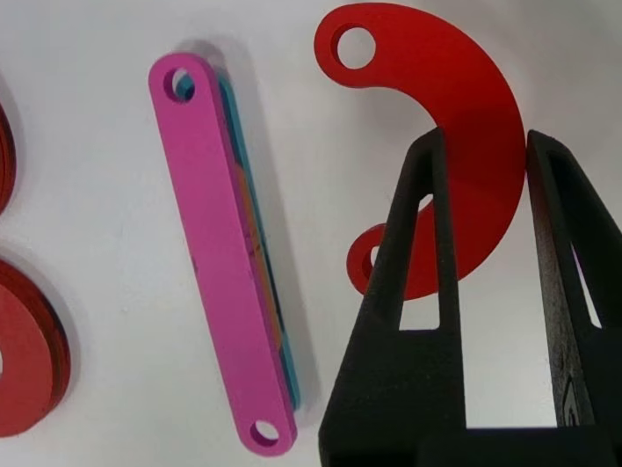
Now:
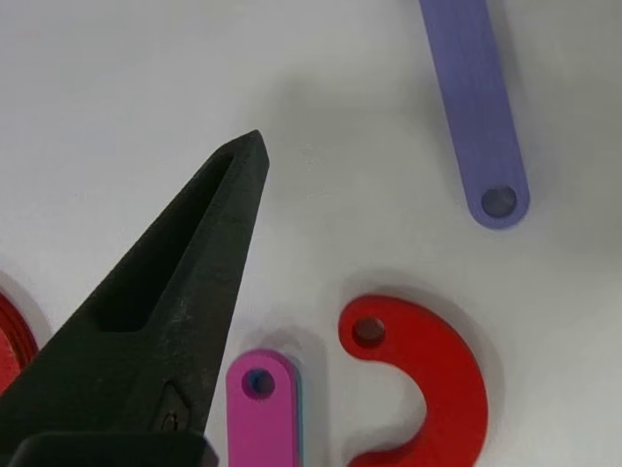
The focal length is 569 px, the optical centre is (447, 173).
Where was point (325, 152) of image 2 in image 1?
out of view
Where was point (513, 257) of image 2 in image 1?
out of view
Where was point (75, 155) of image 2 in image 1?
out of view
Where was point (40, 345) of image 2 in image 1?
[1, 98]
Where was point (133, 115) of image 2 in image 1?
out of view
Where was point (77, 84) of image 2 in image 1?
out of view
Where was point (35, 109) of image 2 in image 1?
out of view
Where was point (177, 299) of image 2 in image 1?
on the gripper
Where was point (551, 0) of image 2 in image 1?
out of view
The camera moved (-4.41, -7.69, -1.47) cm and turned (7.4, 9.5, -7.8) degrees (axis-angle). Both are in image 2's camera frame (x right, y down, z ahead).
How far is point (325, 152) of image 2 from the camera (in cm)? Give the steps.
In image 1: out of view, so can't triangulate
Estimated depth: about 16.7 cm
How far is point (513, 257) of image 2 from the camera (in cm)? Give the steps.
In image 1: out of view, so can't triangulate
Estimated depth: about 16.8 cm
